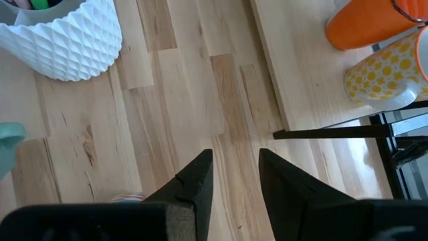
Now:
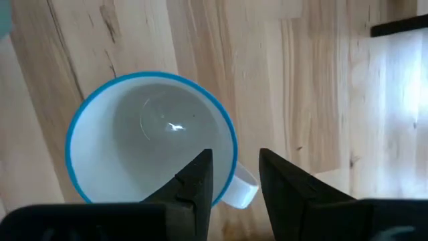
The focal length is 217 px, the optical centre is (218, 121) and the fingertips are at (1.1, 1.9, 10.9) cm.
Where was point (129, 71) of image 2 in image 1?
[102, 184]
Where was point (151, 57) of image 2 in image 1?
[119, 172]
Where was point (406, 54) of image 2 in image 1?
[302, 153]
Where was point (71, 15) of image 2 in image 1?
[61, 151]
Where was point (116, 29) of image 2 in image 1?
[94, 156]
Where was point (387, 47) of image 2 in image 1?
[287, 146]
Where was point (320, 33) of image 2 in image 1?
[239, 140]
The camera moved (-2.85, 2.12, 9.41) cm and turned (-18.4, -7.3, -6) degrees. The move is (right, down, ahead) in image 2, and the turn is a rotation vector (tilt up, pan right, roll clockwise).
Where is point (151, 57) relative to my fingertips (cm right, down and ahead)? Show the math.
Match in image 1: (119, 172)
Lens distortion: small
With the camera's turn undone = (119, 172) rotated by (18.4, 7.3, 6) degrees = (151, 92)
Disparity in y = 92 - 57 = 35 px
Pixels from centre = 92 - 121 = -29 px
Depth = (focal length * move down - pixels from centre * move ahead) / disparity = (217 * 2.12 - (-29) * 9.41) / 35 = (460.04 - (-272.89)) / 35 = 732.93 / 35 = 20.9 cm
Right of the camera = (x - centre x) * depth / focal length = (151 - 218) * 20.9 / 217 = -6.5 cm
Down from the camera = (y - centre y) * depth / focal length = (57 - 121) * 20.9 / 217 = -6.2 cm
Offset = (right, down, depth) - fingertips = (-6.5, -6.2, 20.9) - (1.1, 1.9, 10.9) = (-7.6, -8.1, 10.0) cm
Would the fingertips close on that exact spot? no
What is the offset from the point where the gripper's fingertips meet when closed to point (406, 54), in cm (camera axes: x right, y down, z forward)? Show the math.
Match in image 1: (302, 153)
Lens distortion: small
With the camera's turn undone = (302, 153) rotated by (18.4, 7.3, 6) degrees = (335, 93)
Disparity in x = 335 - 406 = -71 px
Pixels from centre = 335 - 218 = 117 px
Depth = (focal length * move right - pixels from centre * move ahead) / disparity = (217 * (-2.85) - 117 * 9.41) / (-71) = (-618.45 - 1100.97) / (-71) = -1719.42 / (-71) = 24.2 cm
Right of the camera ≈ 21.3 cm
Down from the camera ≈ -7.5 cm
Offset = (right, down, depth) - fingertips = (21.3, -7.5, 24.2) - (1.1, 1.9, 10.9) = (20.2, -9.4, 13.3) cm
Would the fingertips close on that exact spot? no
